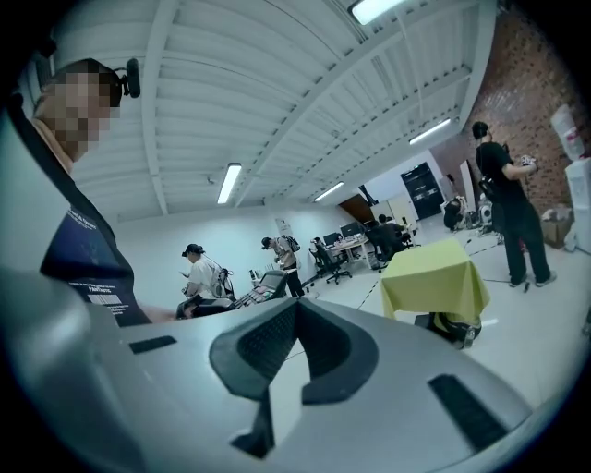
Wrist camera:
> How far is the point at (x=413, y=307) from me, looking through this camera? [centimeters]
Roughly 75 cm.
> How far is the point at (x=350, y=162) from me, looking through this camera? [centimeters]
Roughly 365 cm.
> How far is the point at (x=234, y=230) from me, looking through this camera? [centimeters]
Roughly 342 cm.
> How far is the point at (x=329, y=150) from me, looking through this camera? [centimeters]
Roughly 281 cm.
> How far is the point at (x=231, y=198) from me, looking through this camera? [centimeters]
Roughly 343 cm.
